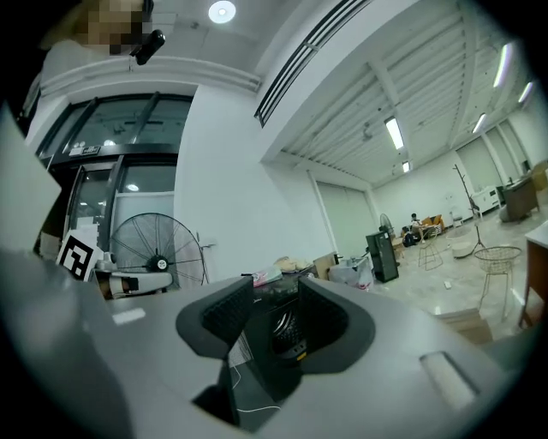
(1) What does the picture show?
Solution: A fisheye view from a gripper shows a large white-walled room with a big fan by glass doors, ceiling lights, and assorted furniture and clutter.
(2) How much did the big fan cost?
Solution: Can't tell from the photo.
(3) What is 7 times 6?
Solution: Seven times six is 42.
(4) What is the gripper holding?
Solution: The gripper doesn't appear to be holding anything.
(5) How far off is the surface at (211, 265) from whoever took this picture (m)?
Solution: 1.19 m
